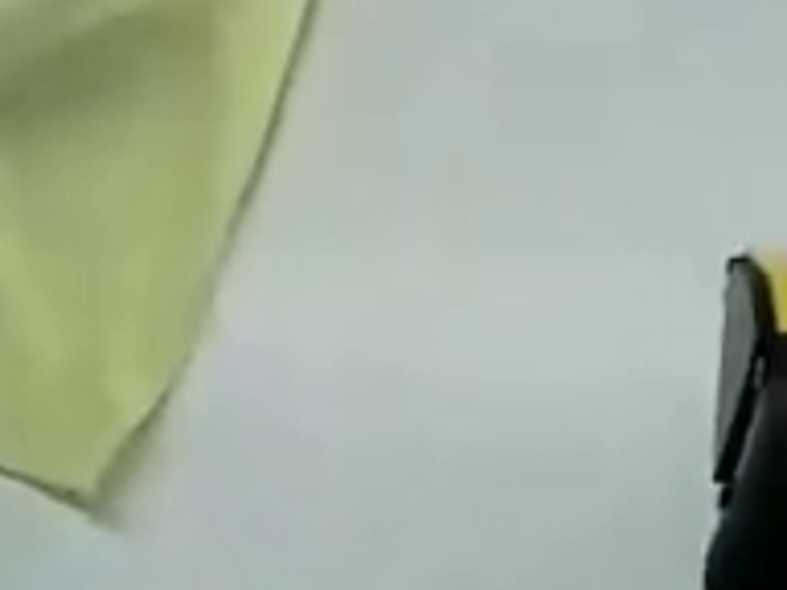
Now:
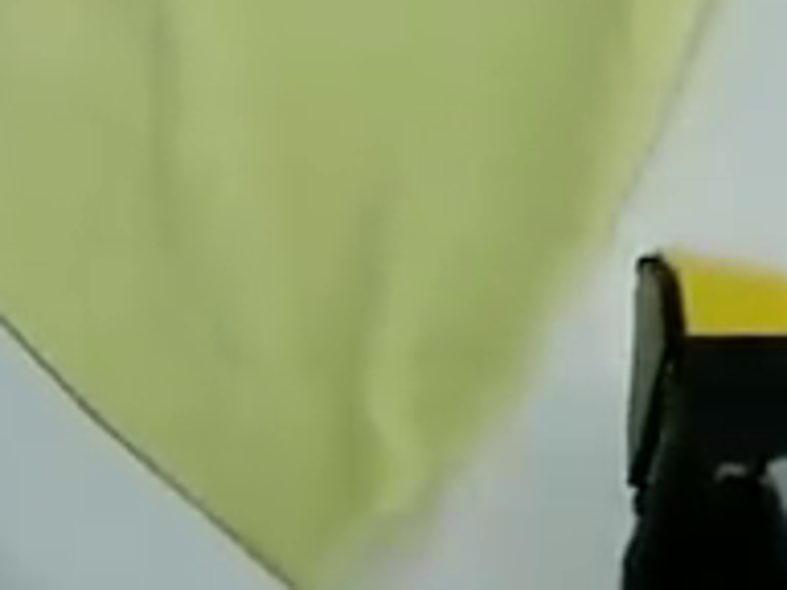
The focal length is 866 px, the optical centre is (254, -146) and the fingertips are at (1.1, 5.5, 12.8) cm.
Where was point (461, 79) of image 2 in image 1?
[139, 175]
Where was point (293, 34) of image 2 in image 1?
[45, 183]
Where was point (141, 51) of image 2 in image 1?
out of view
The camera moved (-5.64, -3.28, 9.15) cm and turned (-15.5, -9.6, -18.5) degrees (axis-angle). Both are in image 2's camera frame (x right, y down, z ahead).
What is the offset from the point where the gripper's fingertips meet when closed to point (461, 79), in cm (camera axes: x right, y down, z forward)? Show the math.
Match in image 1: (139, 175)
Lens distortion: too large to triangulate
Depth ≈ 18.4 cm
Right of the camera ≈ 4.6 cm
Down from the camera ≈ 5.0 cm
Offset = (right, down, depth) - fingertips = (4.6, 5.0, 18.4) - (1.1, 5.5, 12.8) = (3.5, -0.5, 5.6) cm
Between the fingers? no
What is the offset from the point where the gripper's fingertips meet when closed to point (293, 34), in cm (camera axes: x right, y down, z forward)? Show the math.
Match in image 1: (45, 183)
Lens distortion: too large to triangulate
Depth ≈ 21.7 cm
Right of the camera = (x - centre x) · depth / focal length = (293 - 254) · 21.7 / 866 = 1.0 cm
Down from the camera = (y - centre y) · depth / focal length = (34 - (-146)) · 21.7 / 866 = 4.5 cm
Offset = (right, down, depth) - fingertips = (1.0, 4.5, 21.7) - (1.1, 5.5, 12.8) = (-0.1, -1.0, 8.9) cm
Between the fingers? no
